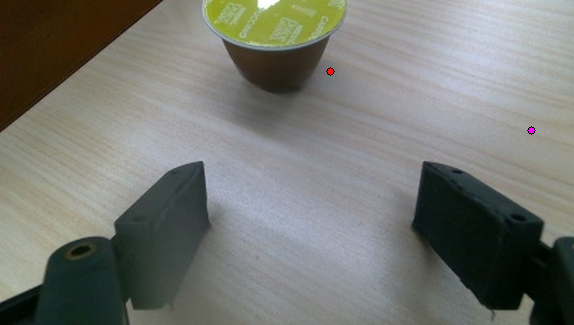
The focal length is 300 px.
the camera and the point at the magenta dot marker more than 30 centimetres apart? no
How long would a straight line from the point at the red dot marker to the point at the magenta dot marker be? 8.9 centimetres
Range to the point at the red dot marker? 14.1 centimetres
